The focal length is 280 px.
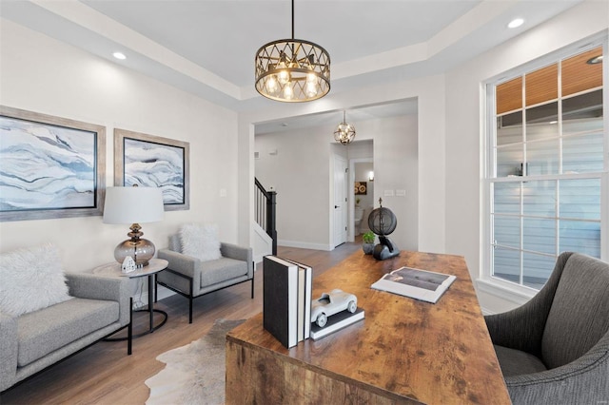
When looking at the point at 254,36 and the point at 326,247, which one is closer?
the point at 254,36

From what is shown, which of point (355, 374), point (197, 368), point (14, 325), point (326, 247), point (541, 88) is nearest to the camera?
point (355, 374)

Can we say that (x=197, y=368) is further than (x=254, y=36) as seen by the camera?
No

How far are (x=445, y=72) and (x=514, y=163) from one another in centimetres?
126

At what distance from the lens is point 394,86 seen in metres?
3.41

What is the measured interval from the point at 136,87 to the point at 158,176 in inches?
39.5

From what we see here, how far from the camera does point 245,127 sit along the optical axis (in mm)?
4535

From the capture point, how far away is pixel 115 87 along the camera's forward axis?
2.94 metres

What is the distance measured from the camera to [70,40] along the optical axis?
2482 mm

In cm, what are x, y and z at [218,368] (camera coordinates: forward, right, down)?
(201, -62, 119)

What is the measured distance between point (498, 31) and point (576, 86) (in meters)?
0.74

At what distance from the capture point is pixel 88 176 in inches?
106

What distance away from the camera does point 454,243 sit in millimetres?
3086

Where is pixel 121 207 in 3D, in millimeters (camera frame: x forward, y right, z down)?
(2441, -1599, 46)

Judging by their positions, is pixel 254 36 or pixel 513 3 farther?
pixel 254 36

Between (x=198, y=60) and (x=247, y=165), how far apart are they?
1.70 metres

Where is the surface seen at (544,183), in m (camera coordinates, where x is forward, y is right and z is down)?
(2.38, 2.04, -0.16)

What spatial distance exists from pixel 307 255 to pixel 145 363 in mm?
3872

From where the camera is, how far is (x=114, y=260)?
2.94 m

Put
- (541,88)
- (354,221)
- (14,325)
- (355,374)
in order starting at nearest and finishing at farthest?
(355,374) → (14,325) → (541,88) → (354,221)

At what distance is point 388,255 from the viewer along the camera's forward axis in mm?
1935

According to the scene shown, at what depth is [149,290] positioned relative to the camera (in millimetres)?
2570

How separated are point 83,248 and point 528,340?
3.47 metres
